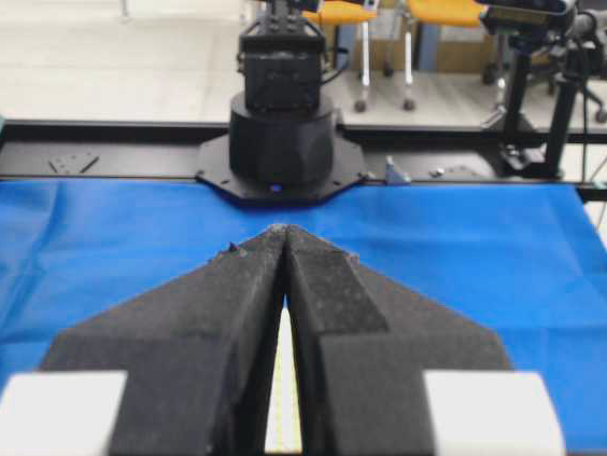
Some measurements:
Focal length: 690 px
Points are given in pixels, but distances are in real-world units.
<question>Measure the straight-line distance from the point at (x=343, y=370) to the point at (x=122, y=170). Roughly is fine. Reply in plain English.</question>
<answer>About 0.78 metres apart.</answer>
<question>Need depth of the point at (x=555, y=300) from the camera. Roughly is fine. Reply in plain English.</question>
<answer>The camera is 0.63 metres from the point at (x=555, y=300).</answer>
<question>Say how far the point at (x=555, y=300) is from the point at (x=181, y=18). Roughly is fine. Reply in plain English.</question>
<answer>My estimate is 3.87 metres.</answer>
